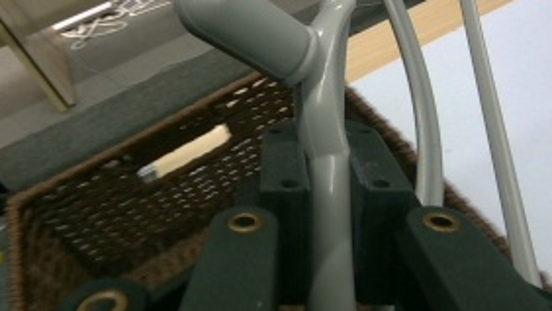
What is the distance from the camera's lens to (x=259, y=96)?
1.138 ft

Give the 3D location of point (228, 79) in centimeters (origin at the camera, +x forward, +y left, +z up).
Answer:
(155.8, 17.7, 28.4)

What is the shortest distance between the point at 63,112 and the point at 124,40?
1.438ft

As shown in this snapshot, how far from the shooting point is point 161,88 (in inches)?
62.52

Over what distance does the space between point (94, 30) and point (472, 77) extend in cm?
189.5

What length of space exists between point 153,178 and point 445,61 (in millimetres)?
342

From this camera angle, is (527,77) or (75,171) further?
(527,77)

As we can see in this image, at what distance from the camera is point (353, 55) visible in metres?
0.524

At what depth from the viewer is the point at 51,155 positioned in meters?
1.474

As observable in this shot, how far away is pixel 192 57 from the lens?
167.1cm

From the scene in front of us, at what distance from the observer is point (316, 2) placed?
1.734 meters

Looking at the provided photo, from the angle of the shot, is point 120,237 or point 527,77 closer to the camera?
point 120,237

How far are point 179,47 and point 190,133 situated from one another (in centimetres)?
149.9

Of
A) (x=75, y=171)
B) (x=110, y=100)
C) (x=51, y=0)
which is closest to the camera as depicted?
(x=75, y=171)

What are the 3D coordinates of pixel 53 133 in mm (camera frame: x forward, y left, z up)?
(1545, 806, 80)

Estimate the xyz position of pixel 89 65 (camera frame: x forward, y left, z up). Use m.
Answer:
(1.771, 0.787, 0.381)

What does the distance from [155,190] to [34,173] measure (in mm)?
1291

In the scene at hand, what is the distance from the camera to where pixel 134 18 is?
1.945 metres

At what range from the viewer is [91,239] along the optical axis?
14.06 inches

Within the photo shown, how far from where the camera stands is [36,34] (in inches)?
58.28

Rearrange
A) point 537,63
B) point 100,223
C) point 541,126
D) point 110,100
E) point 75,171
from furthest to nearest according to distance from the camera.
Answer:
point 110,100 → point 537,63 → point 541,126 → point 100,223 → point 75,171

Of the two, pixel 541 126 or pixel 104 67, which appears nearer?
pixel 541 126

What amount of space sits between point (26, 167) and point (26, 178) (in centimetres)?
5.6
